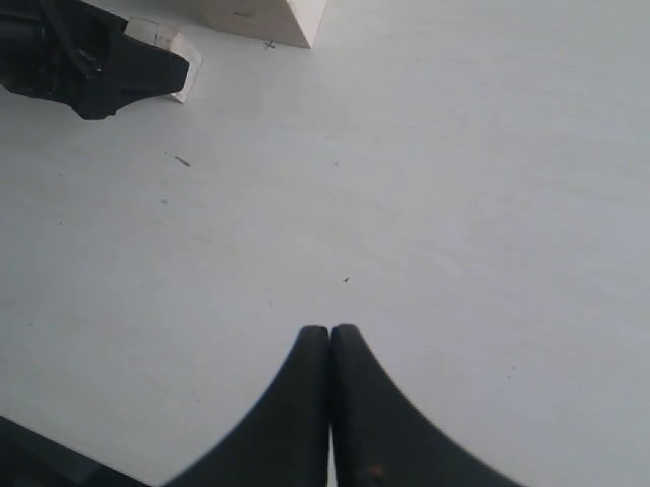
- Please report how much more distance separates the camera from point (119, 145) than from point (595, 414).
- Approximately 104 millimeters.
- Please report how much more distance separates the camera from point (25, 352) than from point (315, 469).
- Approximately 313 millimeters.
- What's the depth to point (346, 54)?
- 354 millimeters or so.
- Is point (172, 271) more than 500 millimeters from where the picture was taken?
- nope
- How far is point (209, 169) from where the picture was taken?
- I'd say 365 millimeters.
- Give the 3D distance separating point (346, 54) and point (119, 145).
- That's roughly 186 millimeters.
